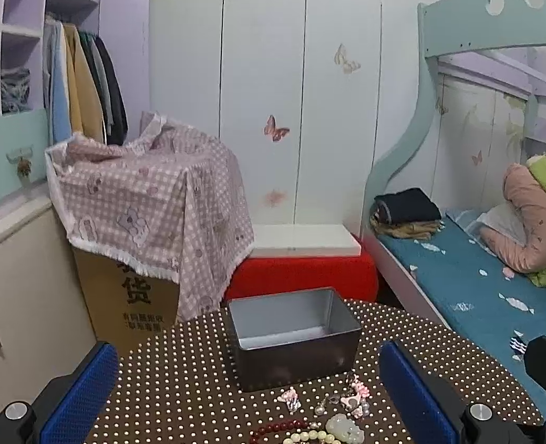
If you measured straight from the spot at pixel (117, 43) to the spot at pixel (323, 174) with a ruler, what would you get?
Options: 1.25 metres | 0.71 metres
1.25 metres
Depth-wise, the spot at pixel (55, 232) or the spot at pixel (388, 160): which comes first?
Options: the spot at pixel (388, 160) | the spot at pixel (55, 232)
the spot at pixel (55, 232)
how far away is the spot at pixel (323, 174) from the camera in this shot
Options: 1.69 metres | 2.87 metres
1.69 metres
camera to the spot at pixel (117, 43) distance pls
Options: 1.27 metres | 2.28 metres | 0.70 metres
1.27 metres
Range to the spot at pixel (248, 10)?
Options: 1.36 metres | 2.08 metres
1.36 metres
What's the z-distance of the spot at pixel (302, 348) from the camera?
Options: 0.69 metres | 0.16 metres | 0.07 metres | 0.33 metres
0.33 metres
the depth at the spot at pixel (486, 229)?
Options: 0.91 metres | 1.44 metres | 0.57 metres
1.44 metres
